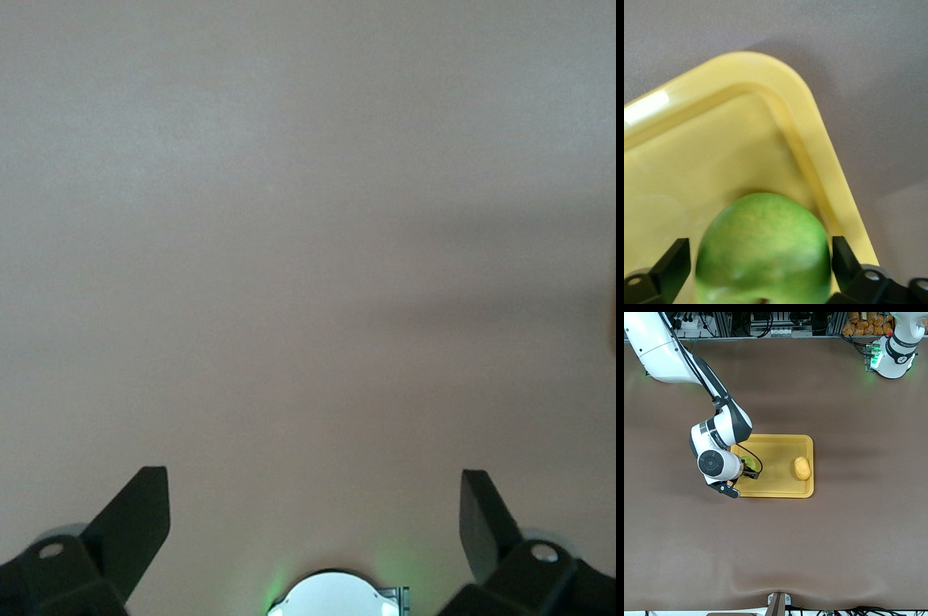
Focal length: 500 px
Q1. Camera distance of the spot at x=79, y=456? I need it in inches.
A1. 26 inches

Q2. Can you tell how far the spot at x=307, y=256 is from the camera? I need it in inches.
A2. 23 inches

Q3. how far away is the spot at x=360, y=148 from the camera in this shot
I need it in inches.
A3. 21 inches

